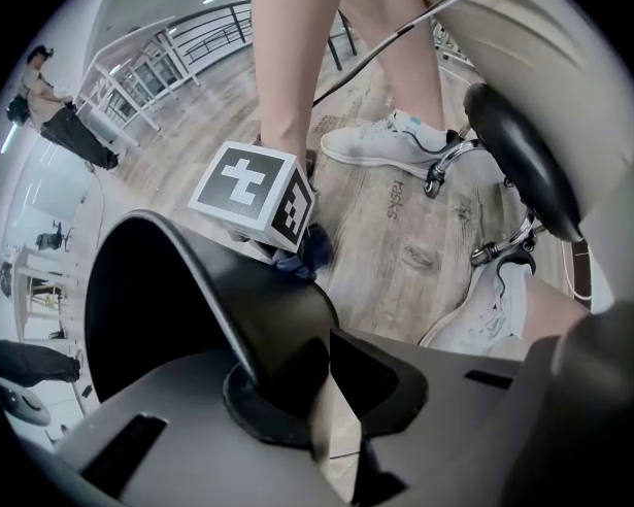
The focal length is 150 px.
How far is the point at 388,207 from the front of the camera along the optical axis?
30.3 centimetres

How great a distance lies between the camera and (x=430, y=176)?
0.270 metres

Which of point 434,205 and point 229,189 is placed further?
point 434,205

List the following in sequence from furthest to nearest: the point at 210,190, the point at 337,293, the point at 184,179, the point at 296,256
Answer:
the point at 184,179 → the point at 337,293 → the point at 296,256 → the point at 210,190

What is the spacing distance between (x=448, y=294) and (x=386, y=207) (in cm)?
22.0

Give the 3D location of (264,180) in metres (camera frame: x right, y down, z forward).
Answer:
(-0.037, -0.050, 0.100)

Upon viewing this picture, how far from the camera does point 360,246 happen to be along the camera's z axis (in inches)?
11.50

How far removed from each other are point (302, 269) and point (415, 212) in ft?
0.867

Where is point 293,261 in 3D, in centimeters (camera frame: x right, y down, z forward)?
(-3.5, 1.2, 22.9)

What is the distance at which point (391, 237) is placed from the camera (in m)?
0.288

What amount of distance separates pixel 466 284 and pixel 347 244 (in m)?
0.268

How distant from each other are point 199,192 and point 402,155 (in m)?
0.360

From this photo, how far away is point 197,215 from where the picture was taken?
370mm

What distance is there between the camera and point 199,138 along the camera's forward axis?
18.98 inches

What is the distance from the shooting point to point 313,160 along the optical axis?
0.667ft

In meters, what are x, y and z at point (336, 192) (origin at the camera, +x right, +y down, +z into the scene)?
(0.043, -0.135, 0.327)

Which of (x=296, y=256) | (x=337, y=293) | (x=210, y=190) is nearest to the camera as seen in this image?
(x=210, y=190)

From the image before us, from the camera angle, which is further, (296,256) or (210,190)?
(296,256)

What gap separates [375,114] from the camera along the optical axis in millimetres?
388

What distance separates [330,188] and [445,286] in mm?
321

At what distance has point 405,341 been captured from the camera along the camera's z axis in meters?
0.241

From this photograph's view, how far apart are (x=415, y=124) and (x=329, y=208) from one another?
240 mm

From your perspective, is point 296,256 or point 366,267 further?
point 366,267
